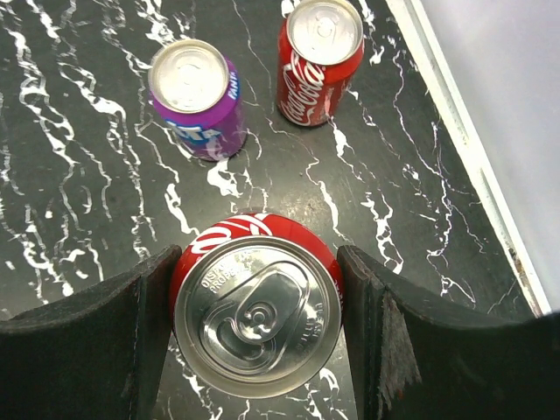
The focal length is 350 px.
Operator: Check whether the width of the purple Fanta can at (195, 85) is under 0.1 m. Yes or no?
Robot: Yes
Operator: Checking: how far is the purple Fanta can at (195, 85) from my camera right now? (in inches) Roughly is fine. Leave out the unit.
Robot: 9
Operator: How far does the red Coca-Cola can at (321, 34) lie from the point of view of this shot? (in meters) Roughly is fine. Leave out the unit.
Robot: 0.24
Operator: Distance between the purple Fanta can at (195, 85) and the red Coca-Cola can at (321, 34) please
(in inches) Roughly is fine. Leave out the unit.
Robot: 4
